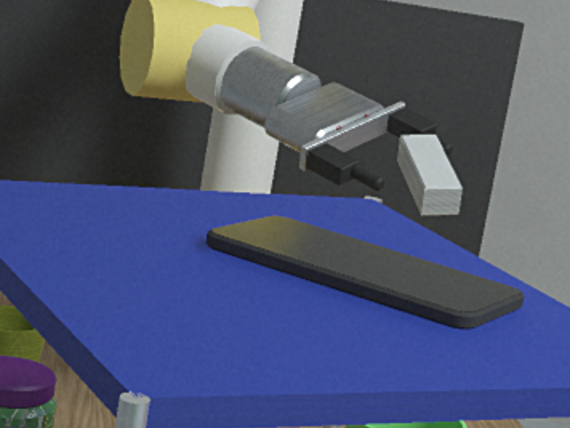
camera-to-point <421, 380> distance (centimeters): 63
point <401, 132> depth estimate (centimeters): 130
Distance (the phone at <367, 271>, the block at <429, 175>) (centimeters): 48
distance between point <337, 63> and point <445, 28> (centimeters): 13
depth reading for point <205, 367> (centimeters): 60
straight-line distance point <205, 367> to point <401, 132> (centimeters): 72
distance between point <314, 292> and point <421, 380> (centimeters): 11
